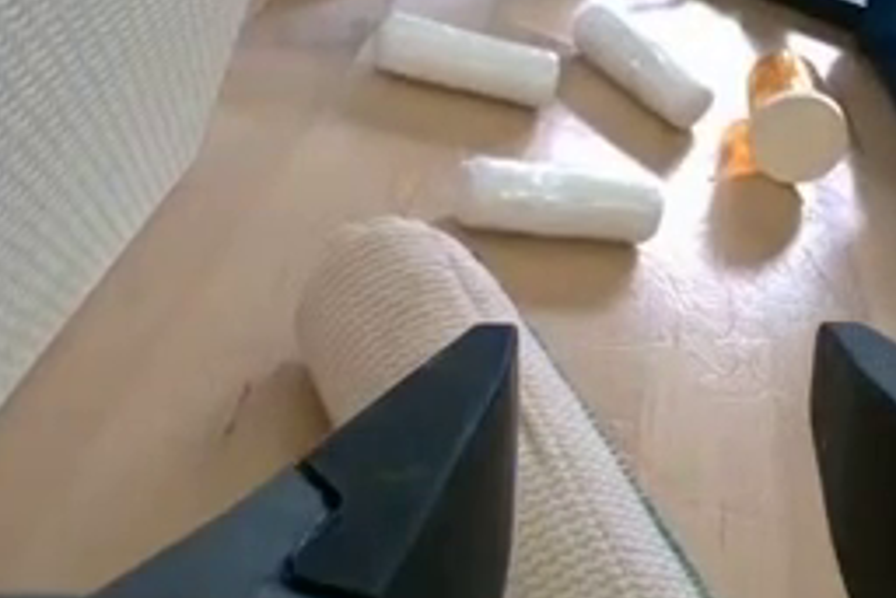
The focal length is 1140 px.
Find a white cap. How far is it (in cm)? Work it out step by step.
Location: (803, 138)
Edges: (750, 148), (845, 124)
Size in the image = √((845 - 750)² + (148 - 124)²) = 98 px
True size ≈ 4.7 cm
Distance = focal length × true size / size in the image = 1140 × 4.7 / 98 = 54.7 cm
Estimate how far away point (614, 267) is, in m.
0.434
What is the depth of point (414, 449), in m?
0.076
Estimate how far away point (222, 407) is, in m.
0.309
